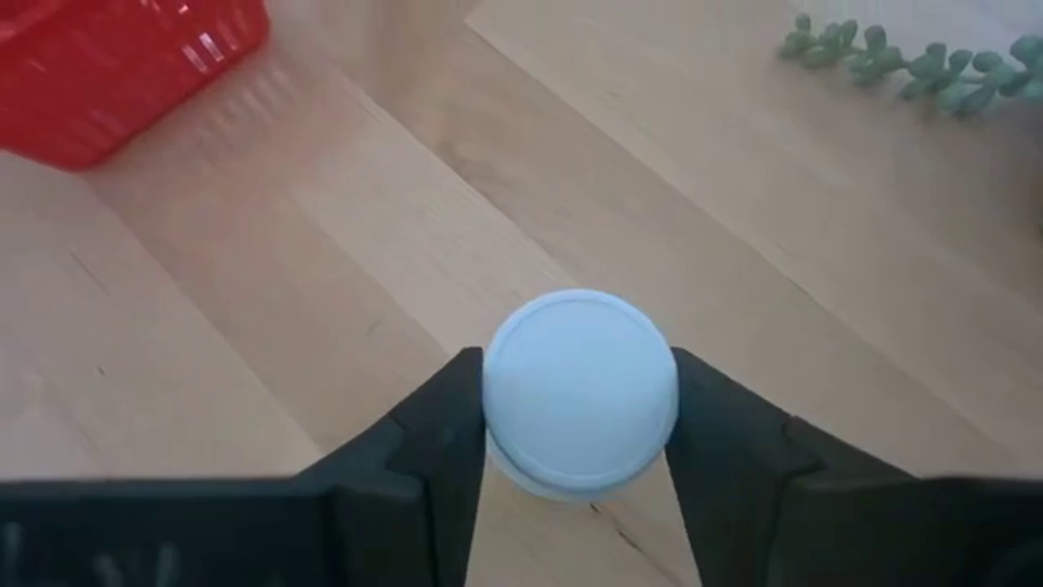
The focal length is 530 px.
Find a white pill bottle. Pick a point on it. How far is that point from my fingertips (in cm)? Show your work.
Where the fingertips would meet: pixel (571, 382), depth ~ 10.9 cm
White pill bottle: pixel (582, 392), depth ~ 8.7 cm
Forward = object depth - fingertip depth = 8.7 - 10.9 = -2.2 cm
Right of the fingertips ~ 0.0 cm
Down from the fingertips ~ -0.2 cm
Total distance = sqrt(forward**2 + right**2 + down**2) = sqrt((-2.2)**2 + 0.0**2 + (-0.2)**2) = 2.2 cm
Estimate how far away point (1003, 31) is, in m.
0.176
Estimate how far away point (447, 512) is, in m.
0.071
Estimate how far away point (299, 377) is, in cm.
14.8
